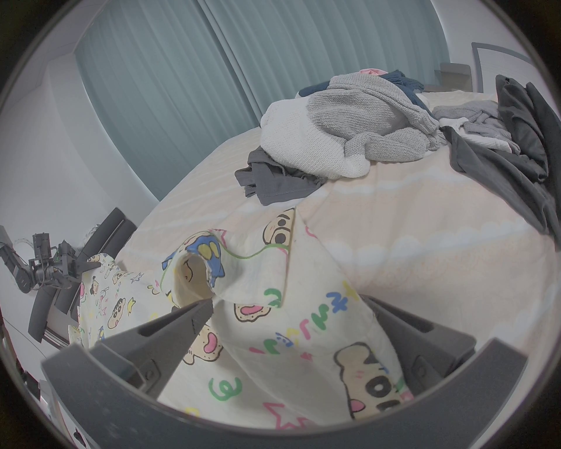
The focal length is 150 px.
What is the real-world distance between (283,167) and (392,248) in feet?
0.49

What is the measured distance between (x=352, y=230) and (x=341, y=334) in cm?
7.4

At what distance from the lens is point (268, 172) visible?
0.607 feet

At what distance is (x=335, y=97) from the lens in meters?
0.15

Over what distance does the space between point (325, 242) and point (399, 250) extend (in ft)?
0.18

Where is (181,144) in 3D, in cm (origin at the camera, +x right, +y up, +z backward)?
(-95.4, 77.2, -119.4)

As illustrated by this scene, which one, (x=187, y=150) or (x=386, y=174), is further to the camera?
(x=187, y=150)

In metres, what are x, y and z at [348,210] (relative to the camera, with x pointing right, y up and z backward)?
(0.061, 0.013, -0.126)

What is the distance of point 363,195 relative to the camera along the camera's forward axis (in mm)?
131

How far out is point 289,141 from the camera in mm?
159

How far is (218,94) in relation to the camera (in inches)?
34.71

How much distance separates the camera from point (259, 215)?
173mm

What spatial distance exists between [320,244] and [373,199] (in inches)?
2.67

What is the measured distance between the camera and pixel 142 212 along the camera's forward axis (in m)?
1.43

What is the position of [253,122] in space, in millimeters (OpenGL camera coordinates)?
(-207, 808, -1057)

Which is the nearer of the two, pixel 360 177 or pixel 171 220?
pixel 360 177

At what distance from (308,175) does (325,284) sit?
13.5 centimetres

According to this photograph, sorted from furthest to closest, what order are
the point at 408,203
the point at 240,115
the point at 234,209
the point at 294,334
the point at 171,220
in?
1. the point at 240,115
2. the point at 171,220
3. the point at 234,209
4. the point at 408,203
5. the point at 294,334

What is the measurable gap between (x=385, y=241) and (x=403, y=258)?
18mm

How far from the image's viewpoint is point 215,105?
947mm

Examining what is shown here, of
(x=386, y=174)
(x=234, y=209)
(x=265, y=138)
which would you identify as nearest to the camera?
(x=386, y=174)

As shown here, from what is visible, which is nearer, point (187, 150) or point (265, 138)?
point (265, 138)

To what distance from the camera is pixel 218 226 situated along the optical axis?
0.19 m
